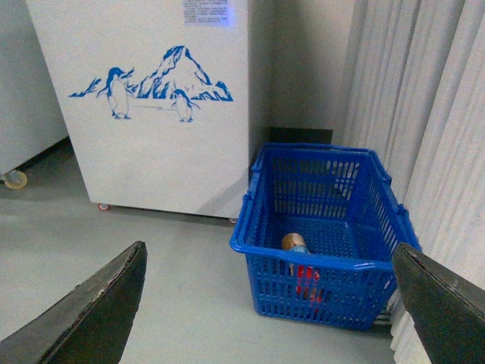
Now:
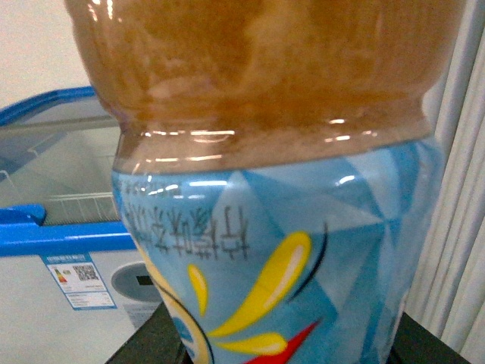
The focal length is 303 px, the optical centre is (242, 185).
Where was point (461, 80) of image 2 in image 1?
out of view
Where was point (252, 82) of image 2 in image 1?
out of view
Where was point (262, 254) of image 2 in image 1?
out of view
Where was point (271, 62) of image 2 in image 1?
out of view
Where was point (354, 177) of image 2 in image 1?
out of view
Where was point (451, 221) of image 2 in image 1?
out of view
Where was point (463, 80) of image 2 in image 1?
out of view
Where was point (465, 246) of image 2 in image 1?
out of view
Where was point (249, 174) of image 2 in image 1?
out of view
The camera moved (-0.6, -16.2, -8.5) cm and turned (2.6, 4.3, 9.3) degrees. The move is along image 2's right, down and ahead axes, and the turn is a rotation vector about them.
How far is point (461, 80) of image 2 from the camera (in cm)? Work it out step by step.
In image 1: out of view, so can't triangulate
Estimated depth ~ 37.4 cm
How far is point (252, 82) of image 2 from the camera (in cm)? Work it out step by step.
In image 1: out of view, so can't triangulate
Estimated depth ~ 6.0 cm
